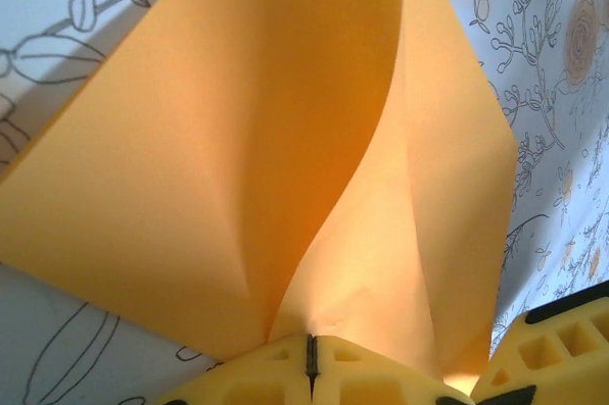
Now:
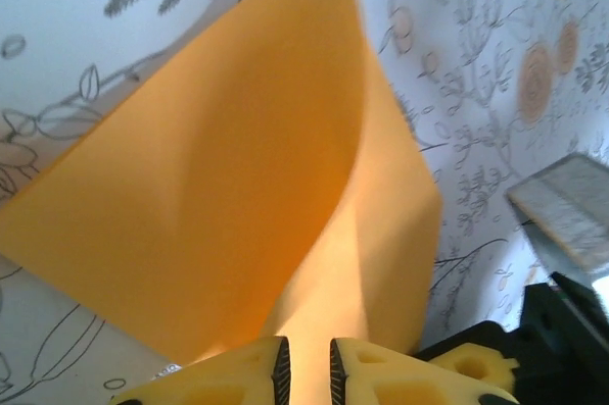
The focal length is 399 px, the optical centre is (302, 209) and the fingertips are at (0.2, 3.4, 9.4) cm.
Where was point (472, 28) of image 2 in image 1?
out of view
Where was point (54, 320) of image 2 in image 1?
[52, 328]
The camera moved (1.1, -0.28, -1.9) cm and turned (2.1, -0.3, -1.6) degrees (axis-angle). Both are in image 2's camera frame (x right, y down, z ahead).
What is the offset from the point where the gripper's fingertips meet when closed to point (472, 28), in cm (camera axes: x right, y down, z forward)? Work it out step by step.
Same point in image 1: out of view, so can't triangulate
Depth by eye ≈ 15.0 cm
Right of the camera = (x − centre x) × depth ÷ focal length = (472 − 302) × 15.0 ÷ 399 = 6.4 cm
Down from the camera = (y − centre y) × depth ÷ focal length = (28 − 209) × 15.0 ÷ 399 = -6.8 cm
From the fingertips = (right, down, depth) − fingertips = (6.4, -6.8, 15.0) − (0.2, 3.4, 9.4) = (6.2, -10.2, 5.6) cm
Is that point where the fingertips would close? no
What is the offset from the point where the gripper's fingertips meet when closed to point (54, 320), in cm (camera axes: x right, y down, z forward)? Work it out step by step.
Same point in image 1: (52, 328)
Lens distortion: small
Corrected for the turn = (52, 328) rotated by (-2.1, 0.3, 1.6) degrees = (49, 337)
Shift in y = 337 − 320 = 17 px
Pixels from centre = 337 − 209 = 128 px
Depth = (focal length × move down − pixels from centre × move ahead) ÷ shift = (399 × (-0.28) − 128 × (-1.9)) ÷ 17 = (-111.72 − (-243.2)) ÷ 17 = 131.48 ÷ 17 = 7.7 cm
Right of the camera = (x − centre x) × depth ÷ focal length = (54 − 302) × 7.7 ÷ 399 = -4.8 cm
Down from the camera = (y − centre y) × depth ÷ focal length = (320 − 209) × 7.7 ÷ 399 = 2.1 cm
From the fingertips = (right, down, depth) − fingertips = (-4.8, 2.1, 7.7) − (0.2, 3.4, 9.4) = (-5.0, -1.3, -1.7) cm
Is that point where the fingertips would close? no
